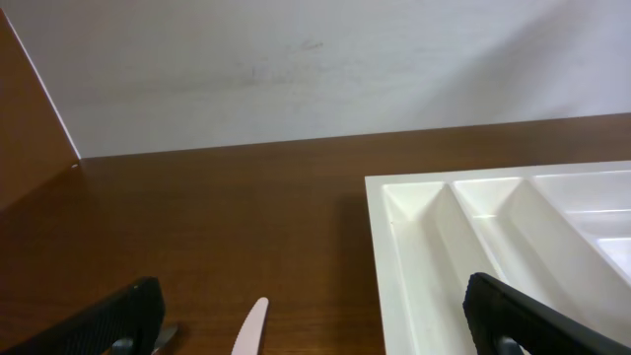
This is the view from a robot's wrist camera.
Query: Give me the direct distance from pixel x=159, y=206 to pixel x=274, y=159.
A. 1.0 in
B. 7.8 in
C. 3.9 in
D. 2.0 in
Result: B
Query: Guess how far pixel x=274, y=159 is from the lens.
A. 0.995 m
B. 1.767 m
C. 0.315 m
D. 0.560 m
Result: D
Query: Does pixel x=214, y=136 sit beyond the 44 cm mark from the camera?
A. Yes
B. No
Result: A
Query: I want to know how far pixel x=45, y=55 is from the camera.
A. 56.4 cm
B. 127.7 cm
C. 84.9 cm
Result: A
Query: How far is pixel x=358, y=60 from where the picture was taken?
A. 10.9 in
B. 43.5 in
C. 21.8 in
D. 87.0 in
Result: C
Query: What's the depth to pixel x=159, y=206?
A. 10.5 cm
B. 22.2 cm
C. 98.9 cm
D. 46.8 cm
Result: D
